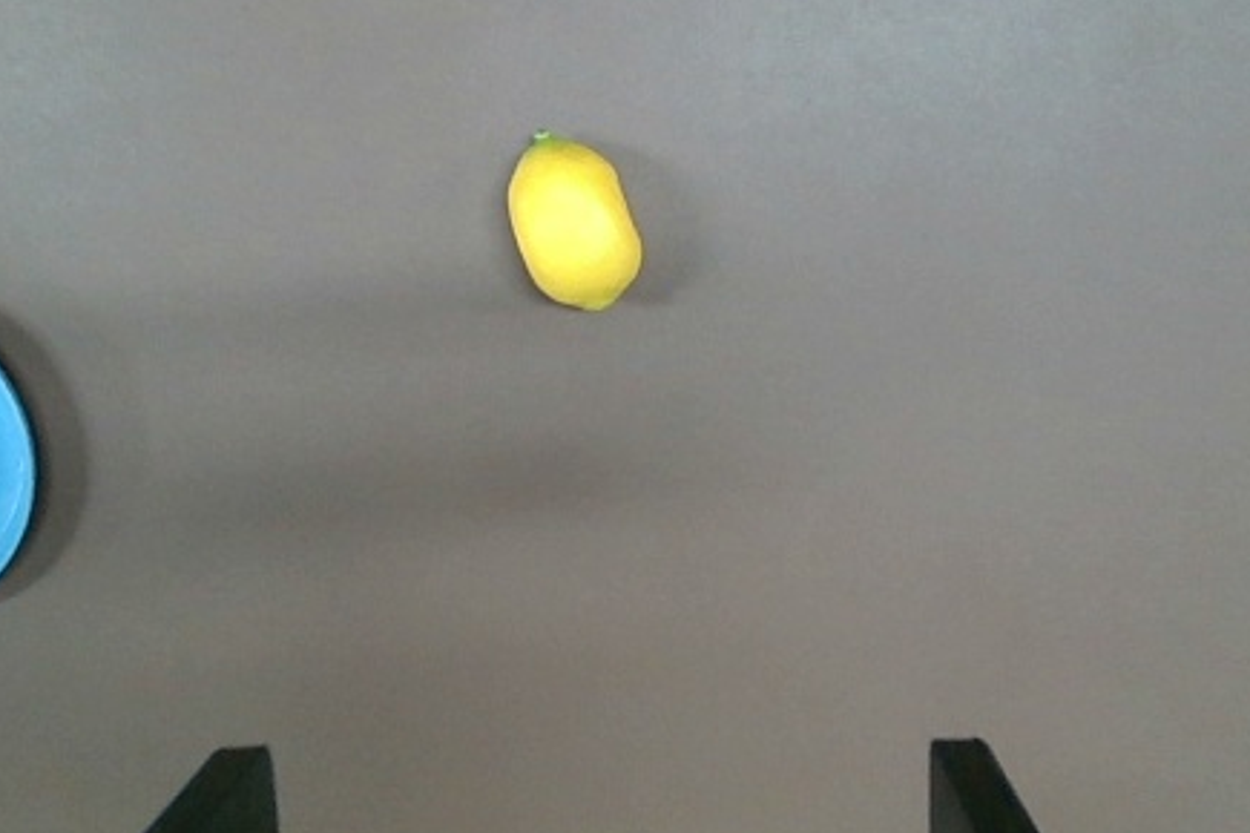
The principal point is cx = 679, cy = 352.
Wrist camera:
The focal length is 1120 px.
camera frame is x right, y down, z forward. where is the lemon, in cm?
(-5.4, -7.1, 53.6)
